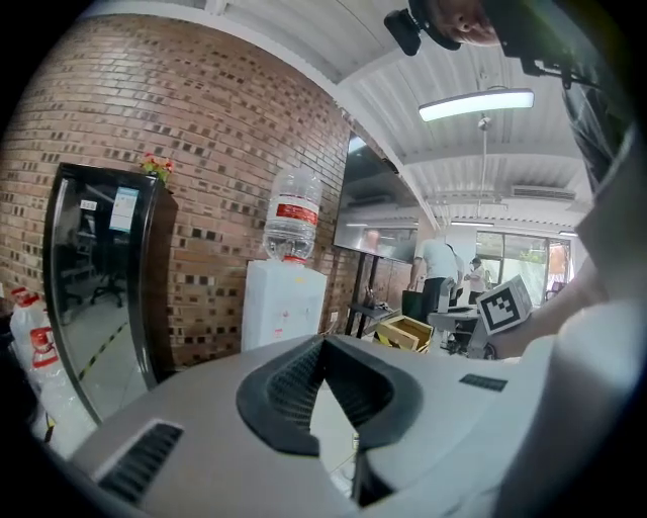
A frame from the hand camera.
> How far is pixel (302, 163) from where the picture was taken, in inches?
41.2 in from the camera.
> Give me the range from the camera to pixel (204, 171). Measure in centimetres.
Roughly 63.8 cm from the viewpoint.
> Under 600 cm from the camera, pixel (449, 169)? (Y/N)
Y
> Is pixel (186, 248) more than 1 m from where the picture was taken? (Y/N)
N
